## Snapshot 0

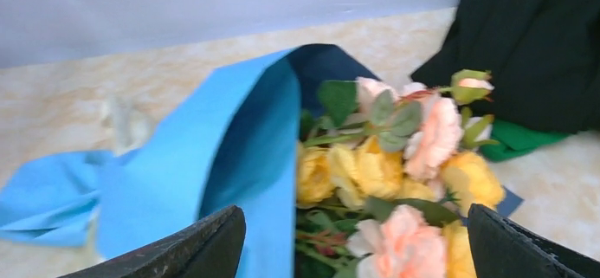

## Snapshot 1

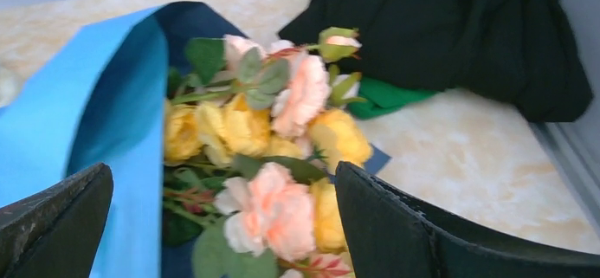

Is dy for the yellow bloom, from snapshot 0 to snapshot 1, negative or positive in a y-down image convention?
Negative.
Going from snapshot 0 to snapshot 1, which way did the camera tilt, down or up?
Down.
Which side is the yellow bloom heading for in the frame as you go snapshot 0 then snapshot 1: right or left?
Left.
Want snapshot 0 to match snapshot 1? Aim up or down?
Down.
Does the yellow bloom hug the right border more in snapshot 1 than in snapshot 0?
No.
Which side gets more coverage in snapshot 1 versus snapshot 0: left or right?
Right.
